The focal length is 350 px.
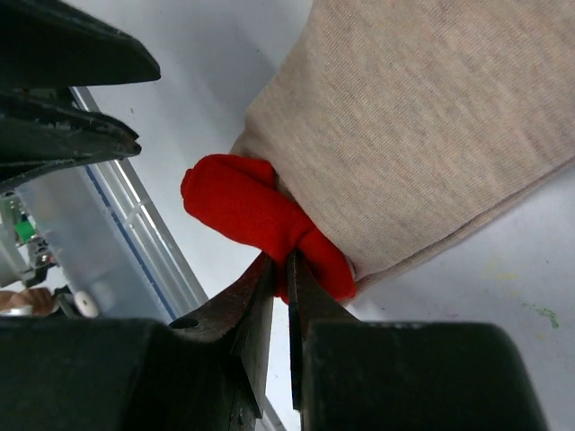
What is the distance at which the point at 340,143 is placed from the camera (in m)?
0.114

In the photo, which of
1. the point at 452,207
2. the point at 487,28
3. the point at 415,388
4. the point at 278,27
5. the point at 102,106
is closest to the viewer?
the point at 415,388

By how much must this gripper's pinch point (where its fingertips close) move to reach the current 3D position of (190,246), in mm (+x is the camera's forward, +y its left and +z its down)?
(100, 68, 5)

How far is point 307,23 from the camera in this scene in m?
0.111

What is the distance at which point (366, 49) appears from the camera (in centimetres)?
10.0

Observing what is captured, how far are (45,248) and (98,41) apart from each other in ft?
2.352

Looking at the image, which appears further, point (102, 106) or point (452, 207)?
point (102, 106)

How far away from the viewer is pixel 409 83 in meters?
0.097

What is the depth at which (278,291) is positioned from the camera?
14.1 centimetres

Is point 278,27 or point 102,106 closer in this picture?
point 278,27

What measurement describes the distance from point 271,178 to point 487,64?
81 millimetres

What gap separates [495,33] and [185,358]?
0.303 ft

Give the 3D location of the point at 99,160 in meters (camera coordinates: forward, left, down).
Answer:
(0.095, 0.053, -0.014)

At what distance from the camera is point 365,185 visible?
0.373 feet

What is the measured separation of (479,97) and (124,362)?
94 mm

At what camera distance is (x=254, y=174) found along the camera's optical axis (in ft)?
0.451

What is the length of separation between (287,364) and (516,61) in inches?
8.03

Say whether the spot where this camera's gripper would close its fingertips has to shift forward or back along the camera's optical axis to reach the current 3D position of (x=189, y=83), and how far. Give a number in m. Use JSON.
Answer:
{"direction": "forward", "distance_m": 0.025}

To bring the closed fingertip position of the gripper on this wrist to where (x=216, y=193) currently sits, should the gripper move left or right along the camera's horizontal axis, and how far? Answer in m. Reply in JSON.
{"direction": "left", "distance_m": 0.024}

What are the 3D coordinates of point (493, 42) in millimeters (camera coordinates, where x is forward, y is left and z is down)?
(81, -46, -40)

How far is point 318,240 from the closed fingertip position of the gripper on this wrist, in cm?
2.5

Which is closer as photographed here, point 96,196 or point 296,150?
point 296,150

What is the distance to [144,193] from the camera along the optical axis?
0.878 feet

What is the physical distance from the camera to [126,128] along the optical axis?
91mm

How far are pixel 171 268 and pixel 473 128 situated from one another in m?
0.251

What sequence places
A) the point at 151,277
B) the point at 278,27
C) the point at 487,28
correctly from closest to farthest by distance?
the point at 487,28 → the point at 278,27 → the point at 151,277

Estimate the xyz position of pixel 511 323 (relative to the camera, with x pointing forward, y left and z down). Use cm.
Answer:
(11.2, -7.0, 3.5)
